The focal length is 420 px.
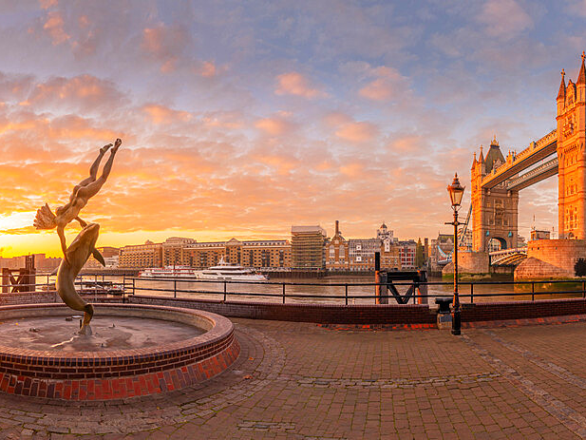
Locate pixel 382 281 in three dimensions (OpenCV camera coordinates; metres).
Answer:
(2.97, 2.06, 13.78)

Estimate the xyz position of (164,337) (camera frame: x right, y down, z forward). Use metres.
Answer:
(-2.49, 2.30, 8.31)

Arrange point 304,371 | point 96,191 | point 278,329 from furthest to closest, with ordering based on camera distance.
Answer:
point 278,329 > point 96,191 > point 304,371

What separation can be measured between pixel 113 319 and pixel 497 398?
850 centimetres

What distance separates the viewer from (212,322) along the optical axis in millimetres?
8664

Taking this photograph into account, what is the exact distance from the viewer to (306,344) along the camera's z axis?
8.86 meters

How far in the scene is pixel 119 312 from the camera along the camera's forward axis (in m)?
10.8

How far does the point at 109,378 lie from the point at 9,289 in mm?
21448

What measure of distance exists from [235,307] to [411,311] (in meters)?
4.92

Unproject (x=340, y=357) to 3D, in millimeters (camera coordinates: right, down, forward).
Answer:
(894, 2569, 7780)

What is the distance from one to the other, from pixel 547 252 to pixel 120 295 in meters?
53.2

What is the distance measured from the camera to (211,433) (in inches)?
188

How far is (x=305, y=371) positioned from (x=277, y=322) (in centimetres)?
429

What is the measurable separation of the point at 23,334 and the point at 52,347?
1644 millimetres

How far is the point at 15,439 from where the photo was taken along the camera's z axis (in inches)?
180

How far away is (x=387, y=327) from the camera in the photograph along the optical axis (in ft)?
34.4

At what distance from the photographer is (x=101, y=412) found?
5.30 m

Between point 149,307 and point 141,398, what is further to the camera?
point 149,307

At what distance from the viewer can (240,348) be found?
330 inches

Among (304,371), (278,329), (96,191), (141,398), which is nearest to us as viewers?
(141,398)

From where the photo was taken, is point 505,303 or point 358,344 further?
point 505,303

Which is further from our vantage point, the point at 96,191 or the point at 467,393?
the point at 96,191

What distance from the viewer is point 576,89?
6421 centimetres
